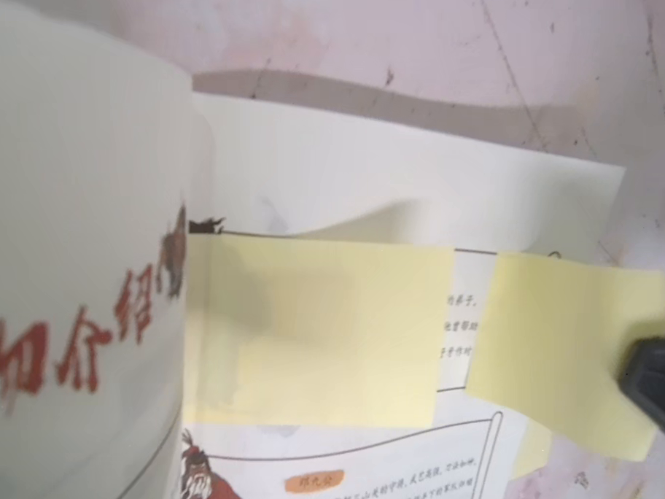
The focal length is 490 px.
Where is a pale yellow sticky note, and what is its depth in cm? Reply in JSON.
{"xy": [566, 316], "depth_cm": 15.5}
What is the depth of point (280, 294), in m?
0.136
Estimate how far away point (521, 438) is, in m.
0.224
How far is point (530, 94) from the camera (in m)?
0.171
